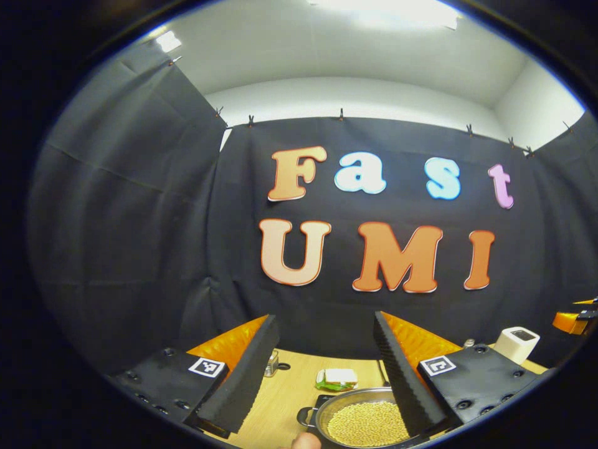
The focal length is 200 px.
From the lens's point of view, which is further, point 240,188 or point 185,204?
point 240,188

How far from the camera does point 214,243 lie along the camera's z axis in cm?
92.7

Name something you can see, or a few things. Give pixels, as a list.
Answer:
- pale wooden table (283, 399)

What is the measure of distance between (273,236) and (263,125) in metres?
0.66

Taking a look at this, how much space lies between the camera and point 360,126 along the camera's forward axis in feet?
2.64

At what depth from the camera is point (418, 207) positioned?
2.273 feet

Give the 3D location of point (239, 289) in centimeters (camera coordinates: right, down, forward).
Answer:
(-29.6, 35.6, 89.5)

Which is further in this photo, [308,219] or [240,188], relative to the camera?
[240,188]

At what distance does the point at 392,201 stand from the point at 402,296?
1.467 feet

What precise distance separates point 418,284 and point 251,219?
79.1 cm

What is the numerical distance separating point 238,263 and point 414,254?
78.3 centimetres

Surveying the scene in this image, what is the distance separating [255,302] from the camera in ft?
2.79

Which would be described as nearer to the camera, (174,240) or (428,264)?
(428,264)

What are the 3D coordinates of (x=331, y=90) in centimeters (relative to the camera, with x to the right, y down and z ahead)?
(19.8, -107.9, 109.8)

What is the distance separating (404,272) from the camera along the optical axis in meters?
0.68

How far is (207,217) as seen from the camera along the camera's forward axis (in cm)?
93.6

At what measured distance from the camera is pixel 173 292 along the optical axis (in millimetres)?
710

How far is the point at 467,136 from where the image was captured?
65.8cm
